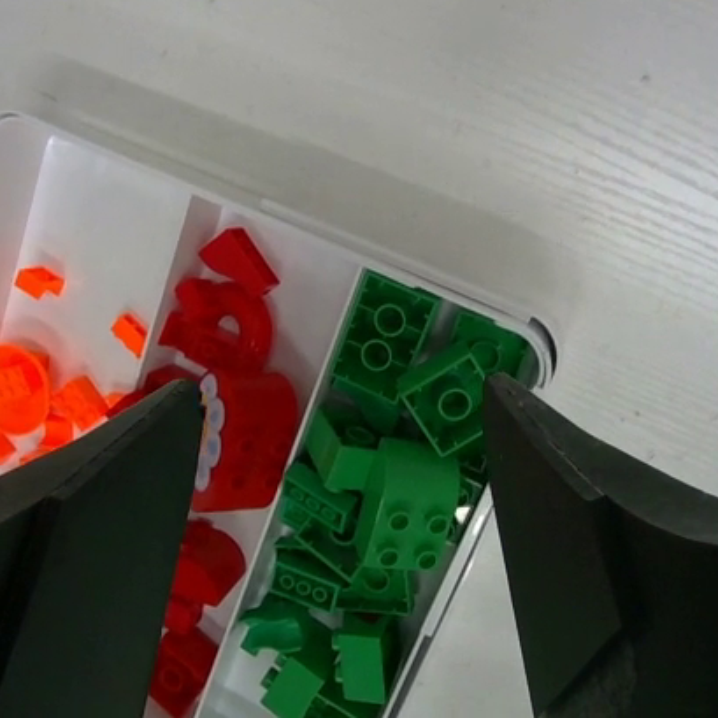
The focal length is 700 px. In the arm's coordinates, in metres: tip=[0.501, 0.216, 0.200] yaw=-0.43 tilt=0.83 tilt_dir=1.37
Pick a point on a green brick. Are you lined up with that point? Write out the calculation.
Green brick: at (441, 388)
Where the gripper would land if lowered vertically: (432, 326)
Gap right in the image ~ 0.006 m
Gap up in the image ~ -0.023 m
Image right, in the arm's axes = (cos(yaw), sin(yaw)) = (cos(-0.43), sin(-0.43)) = (0.909, -0.417)
Image up, in the arm's axes = (-sin(yaw), cos(yaw)) = (0.417, 0.909)
Move = gap right * image right + gap up * image up = 0.006 * (0.909, -0.417) + (-0.023) * (0.417, 0.909) = (-0.004, -0.023) m
Target = tip + move = (0.501, 0.216) + (-0.004, -0.023) = (0.497, 0.193) m
Distance to move = sqrt((-0.004)**2 + (-0.023)**2) = 0.023 m
Lined up (within 0.02 m)? 0.023 >= 0.02, so no
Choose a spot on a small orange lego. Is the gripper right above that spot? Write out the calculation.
Small orange lego: at (35, 280)
Where the gripper would land if lowered vertically: (432, 326)
Gap right in the image ~ -0.196 m
Gap up in the image ~ 0.018 m
Image right, in the arm's axes = (cos(yaw), sin(yaw)) = (cos(-0.43), sin(-0.43)) = (0.909, -0.417)
Image up, in the arm's axes = (-sin(yaw), cos(yaw)) = (0.417, 0.909)
Move = gap right * image right + gap up * image up = -0.196 * (0.909, -0.417) + 0.018 * (0.417, 0.909) = (-0.171, 0.098) m
Target = tip + move = (0.501, 0.216) + (-0.171, 0.098) = (0.330, 0.314) m
Distance to move = sqrt((-0.171)**2 + 0.098**2) = 0.197 m
Lined up (within 0.02 m)? 0.197 >= 0.02, so no
